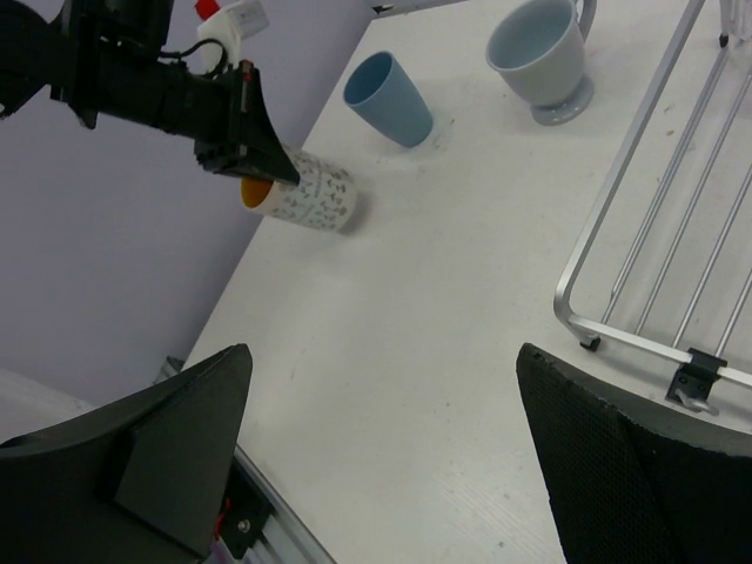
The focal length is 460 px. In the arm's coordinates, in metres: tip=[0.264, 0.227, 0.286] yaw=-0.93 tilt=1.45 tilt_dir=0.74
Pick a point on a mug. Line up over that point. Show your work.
Mug: at (544, 73)
Spot straight below the gripper: (613, 464)
Offset right in the image ≈ 0.039 m, ignoring height (the point only appears left of the landing spot because of the viewpoint)
Offset up in the image ≈ 0.319 m
Image right, in the arm's axes = (cos(yaw), sin(yaw)) = (cos(-0.93), sin(-0.93)) = (0.598, -0.802)
Image up, in the arm's axes = (-sin(yaw), cos(yaw)) = (0.802, 0.598)
Move = offset right × image right + offset up × image up = 0.039 × (0.598, -0.802) + 0.319 × (0.802, 0.598) = (0.279, 0.159) m
Goal = tip + move = (0.264, 0.227) + (0.279, 0.159) = (0.543, 0.386) m
Distance to move = √(0.279² + 0.159²) = 0.321 m
Already lined up (within 0.02 m)? 0.321 ≥ 0.02, so no
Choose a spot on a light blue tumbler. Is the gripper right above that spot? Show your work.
Light blue tumbler: at (382, 94)
Spot straight below the gripper: (613, 464)
Offset right in the image ≈ -0.126 m
Offset up in the image ≈ 0.397 m
Image right, in the arm's axes = (cos(yaw), sin(yaw)) = (cos(-0.93), sin(-0.93)) = (0.598, -0.802)
Image up, in the arm's axes = (-sin(yaw), cos(yaw)) = (0.802, 0.598)
Move = offset right × image right + offset up × image up = -0.126 × (0.598, -0.802) + 0.397 × (0.802, 0.598) = (0.243, 0.338) m
Goal = tip + move = (0.264, 0.227) + (0.243, 0.338) = (0.507, 0.565) m
Distance to move = √(0.243² + 0.338²) = 0.416 m
Lined up (within 0.02 m)? 0.416 ≥ 0.02, so no
